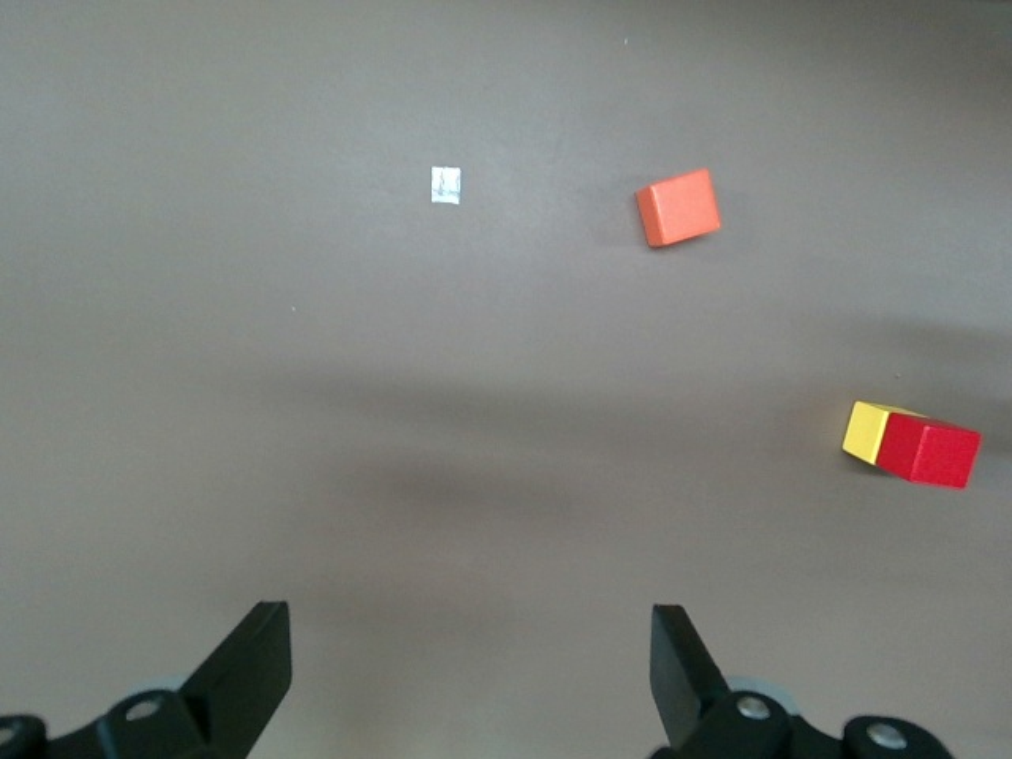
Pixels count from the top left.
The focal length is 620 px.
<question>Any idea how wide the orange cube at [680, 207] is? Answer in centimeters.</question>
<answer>6.2 centimeters</answer>
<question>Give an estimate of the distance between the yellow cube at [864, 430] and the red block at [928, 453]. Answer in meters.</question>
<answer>0.074 meters</answer>
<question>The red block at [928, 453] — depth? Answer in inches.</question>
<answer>19.1 inches</answer>
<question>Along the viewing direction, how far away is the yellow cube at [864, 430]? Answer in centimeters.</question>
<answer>55.7 centimeters</answer>
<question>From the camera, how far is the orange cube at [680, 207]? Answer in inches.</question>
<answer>19.5 inches</answer>
